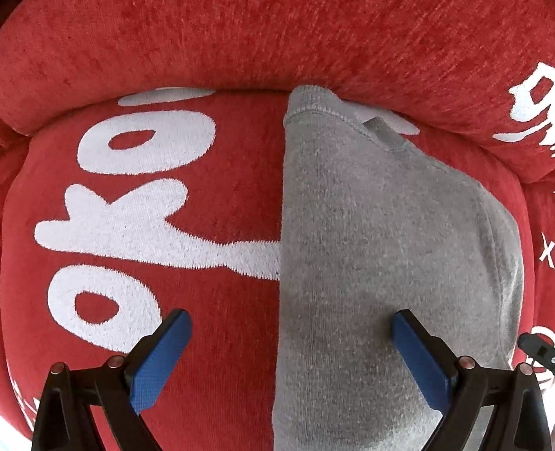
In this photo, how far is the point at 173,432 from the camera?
0.385 feet

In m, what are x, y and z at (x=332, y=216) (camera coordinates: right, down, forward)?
(0.027, -0.004, 0.115)

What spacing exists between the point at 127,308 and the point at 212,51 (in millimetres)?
181

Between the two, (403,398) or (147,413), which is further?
(147,413)

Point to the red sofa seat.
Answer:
(219, 162)

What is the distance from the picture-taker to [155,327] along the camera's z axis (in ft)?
0.448

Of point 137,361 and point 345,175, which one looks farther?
point 345,175

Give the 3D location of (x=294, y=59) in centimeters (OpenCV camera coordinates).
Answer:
(1.0, -11.0, 13.1)

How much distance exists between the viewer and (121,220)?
0.501ft

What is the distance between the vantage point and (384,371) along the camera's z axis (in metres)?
0.096

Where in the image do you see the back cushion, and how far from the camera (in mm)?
(288, 32), 108 mm

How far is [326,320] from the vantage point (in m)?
0.102

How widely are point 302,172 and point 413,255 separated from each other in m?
0.077

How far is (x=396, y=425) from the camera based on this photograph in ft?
0.286

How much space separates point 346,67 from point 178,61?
115 millimetres

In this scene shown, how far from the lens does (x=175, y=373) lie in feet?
0.428

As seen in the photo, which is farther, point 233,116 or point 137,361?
point 233,116

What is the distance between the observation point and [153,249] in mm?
150

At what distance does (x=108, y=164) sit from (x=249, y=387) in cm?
20.4
